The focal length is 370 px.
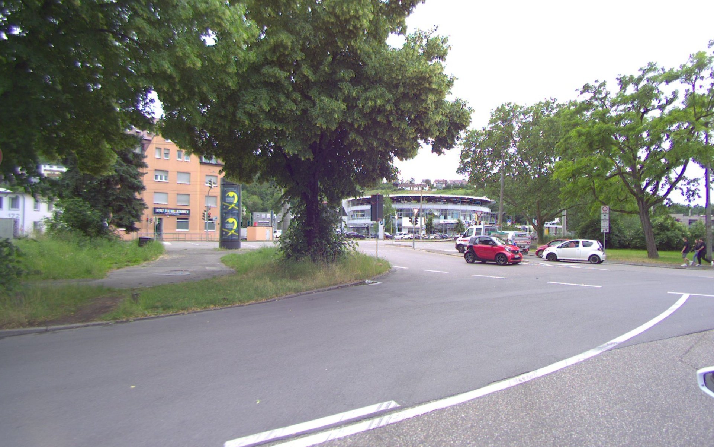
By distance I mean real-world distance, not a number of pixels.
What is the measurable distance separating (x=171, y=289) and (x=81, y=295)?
1.85 meters

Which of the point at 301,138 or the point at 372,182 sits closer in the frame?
the point at 301,138

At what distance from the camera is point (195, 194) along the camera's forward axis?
186 ft

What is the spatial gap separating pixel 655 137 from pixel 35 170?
3304 cm

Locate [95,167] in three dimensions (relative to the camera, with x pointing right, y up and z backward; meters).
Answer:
(-8.69, 1.87, -12.03)

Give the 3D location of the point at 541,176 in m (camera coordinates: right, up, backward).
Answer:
(21.02, 5.52, -42.27)

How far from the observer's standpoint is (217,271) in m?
13.5

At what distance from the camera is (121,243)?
19.6 m

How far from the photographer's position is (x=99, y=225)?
21468mm

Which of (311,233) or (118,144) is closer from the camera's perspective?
(118,144)

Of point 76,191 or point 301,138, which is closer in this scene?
point 301,138

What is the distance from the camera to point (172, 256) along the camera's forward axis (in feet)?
61.1

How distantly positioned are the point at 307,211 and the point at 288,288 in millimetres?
4454

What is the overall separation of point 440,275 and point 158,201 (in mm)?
52168

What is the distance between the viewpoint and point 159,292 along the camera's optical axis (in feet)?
28.8

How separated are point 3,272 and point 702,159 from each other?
1399 inches

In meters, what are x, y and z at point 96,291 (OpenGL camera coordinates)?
(-6.56, -1.57, -9.13)

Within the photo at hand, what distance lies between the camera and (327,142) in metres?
13.4

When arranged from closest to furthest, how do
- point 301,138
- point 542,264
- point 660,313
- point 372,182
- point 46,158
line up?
point 660,313
point 301,138
point 46,158
point 372,182
point 542,264

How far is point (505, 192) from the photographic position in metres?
51.2

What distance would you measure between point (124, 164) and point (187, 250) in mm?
6141

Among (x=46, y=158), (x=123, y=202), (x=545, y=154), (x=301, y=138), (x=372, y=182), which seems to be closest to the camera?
(x=301, y=138)

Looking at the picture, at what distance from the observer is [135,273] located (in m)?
12.8
